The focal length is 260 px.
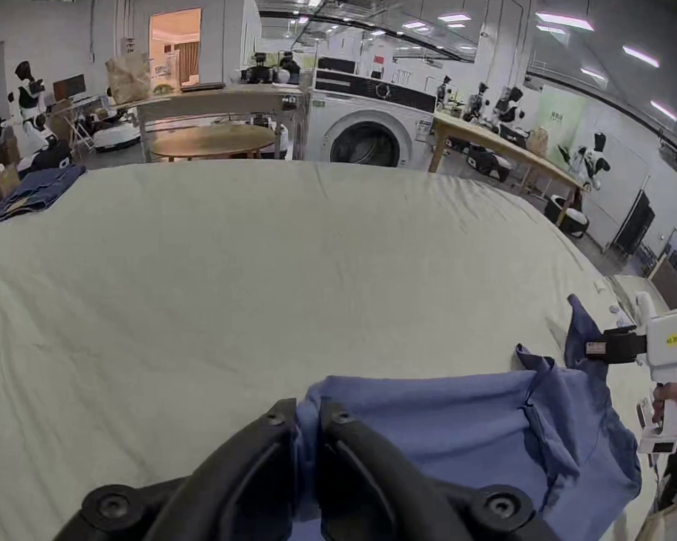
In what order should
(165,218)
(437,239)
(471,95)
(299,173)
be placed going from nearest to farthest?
(165,218) → (437,239) → (299,173) → (471,95)

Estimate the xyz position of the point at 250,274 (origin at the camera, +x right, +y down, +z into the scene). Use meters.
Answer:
(-0.112, 0.005, 0.323)

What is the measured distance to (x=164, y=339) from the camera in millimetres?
224

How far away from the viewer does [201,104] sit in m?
0.92

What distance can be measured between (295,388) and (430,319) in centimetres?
19.5

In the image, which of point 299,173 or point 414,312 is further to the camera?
point 299,173

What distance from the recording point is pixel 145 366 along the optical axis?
197 mm

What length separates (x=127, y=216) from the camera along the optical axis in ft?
1.22

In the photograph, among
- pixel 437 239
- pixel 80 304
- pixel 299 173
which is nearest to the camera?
pixel 80 304

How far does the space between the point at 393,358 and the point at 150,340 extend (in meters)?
0.26

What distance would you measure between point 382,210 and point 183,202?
1.324ft

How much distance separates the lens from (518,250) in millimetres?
550

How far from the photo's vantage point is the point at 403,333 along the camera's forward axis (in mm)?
302

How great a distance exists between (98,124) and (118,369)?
3.82 metres

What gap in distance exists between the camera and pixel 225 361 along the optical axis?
227mm

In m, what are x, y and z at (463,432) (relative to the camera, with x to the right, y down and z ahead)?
(0.103, 0.125, 0.169)

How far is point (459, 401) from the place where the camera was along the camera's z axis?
18.3cm

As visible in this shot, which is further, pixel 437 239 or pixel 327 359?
pixel 437 239

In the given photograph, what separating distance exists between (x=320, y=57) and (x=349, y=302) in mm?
7530

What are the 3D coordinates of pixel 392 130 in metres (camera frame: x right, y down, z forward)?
(0.265, -0.651, 1.113)

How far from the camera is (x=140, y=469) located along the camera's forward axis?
0.13 m

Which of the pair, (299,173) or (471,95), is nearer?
(299,173)

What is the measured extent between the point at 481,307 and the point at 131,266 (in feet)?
1.69
